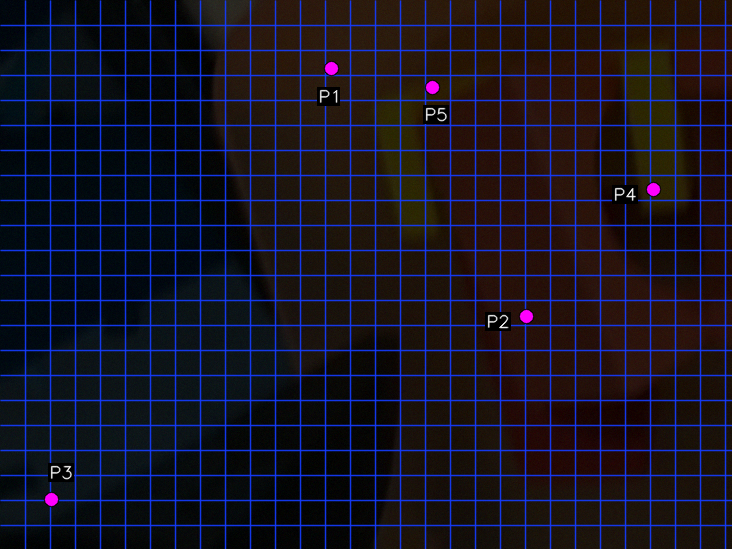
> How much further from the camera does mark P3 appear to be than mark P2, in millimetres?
Approx. 1515 mm
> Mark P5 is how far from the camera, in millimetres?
Approx. 146 mm
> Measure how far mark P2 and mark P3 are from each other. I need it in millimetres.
Approx. 1688 mm
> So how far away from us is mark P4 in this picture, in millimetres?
Approx. 135 mm
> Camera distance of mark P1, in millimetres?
Approx. 148 mm
